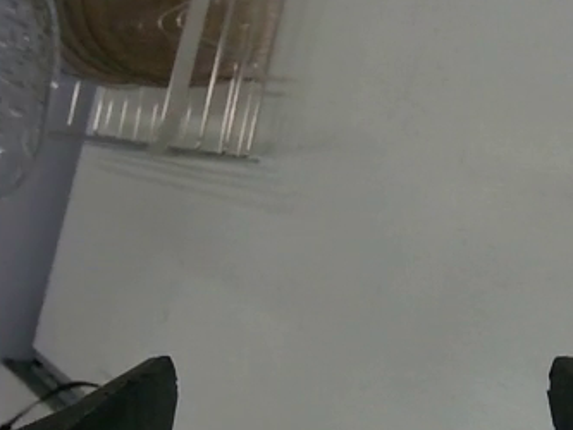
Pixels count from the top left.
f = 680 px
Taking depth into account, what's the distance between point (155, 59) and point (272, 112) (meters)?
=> 0.102
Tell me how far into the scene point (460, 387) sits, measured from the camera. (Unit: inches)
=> 15.4
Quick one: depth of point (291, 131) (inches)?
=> 21.9
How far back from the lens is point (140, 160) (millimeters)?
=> 729
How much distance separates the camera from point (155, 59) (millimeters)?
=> 573
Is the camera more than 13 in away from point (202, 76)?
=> Yep
